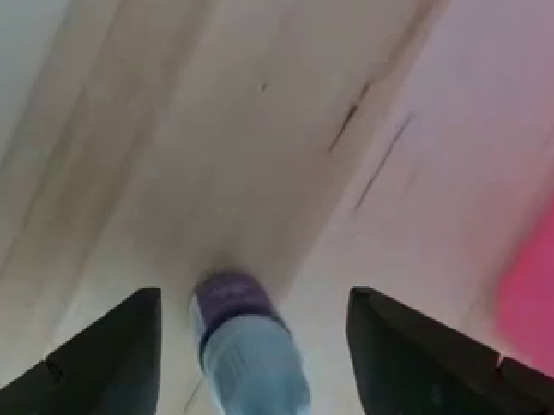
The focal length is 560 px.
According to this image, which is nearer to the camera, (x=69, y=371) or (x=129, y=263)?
(x=69, y=371)

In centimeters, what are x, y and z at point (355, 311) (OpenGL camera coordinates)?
(1.4, -1.9, -10.3)

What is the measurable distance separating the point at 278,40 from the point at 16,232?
0.221ft

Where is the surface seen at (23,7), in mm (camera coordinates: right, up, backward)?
(-48, 38, -103)

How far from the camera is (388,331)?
8.8cm

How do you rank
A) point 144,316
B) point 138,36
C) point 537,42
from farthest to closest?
point 537,42
point 138,36
point 144,316

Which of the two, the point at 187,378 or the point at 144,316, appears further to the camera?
the point at 187,378

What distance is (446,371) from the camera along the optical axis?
7.3 centimetres

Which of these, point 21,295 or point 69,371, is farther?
point 21,295

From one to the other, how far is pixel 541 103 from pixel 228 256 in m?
0.079

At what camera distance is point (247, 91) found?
0.117 meters

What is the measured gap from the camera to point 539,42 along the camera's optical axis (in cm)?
13.0

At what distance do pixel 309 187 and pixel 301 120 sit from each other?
0.048ft

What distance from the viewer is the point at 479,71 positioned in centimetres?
12.8

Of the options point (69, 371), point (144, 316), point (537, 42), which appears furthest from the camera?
point (537, 42)

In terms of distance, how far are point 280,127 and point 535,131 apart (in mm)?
60

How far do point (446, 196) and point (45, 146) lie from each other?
89 mm

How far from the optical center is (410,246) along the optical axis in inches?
5.26

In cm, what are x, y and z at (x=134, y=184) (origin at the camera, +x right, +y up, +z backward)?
(-3.0, 0.5, -11.5)

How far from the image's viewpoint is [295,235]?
0.126 m

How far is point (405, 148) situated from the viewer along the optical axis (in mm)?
128

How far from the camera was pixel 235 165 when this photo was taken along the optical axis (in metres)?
0.119
